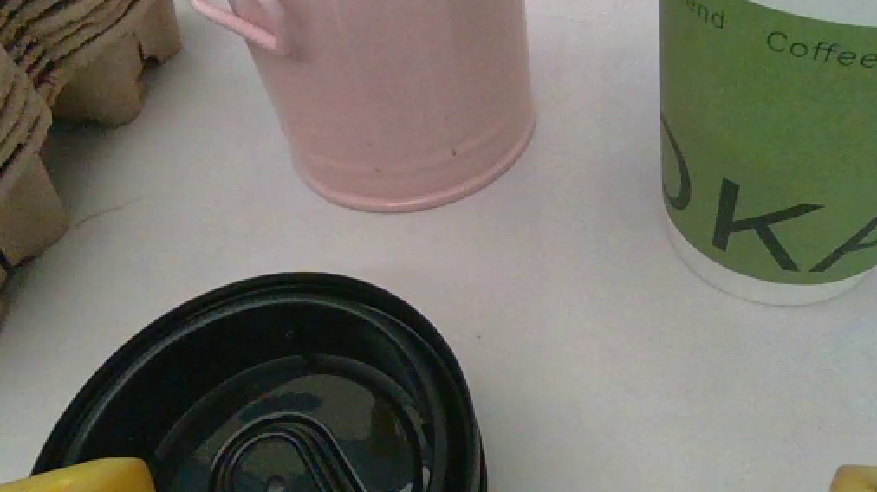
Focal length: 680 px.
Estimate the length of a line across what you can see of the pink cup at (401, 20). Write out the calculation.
Actual span: about 8.8 cm
Opposite edges: (223, 25), (525, 18)
Span in pixels = sqrt((525 - 223)^2 + (25 - 18)^2) = 302 px
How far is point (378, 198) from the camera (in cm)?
22.4
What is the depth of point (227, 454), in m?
0.152
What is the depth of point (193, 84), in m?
0.292
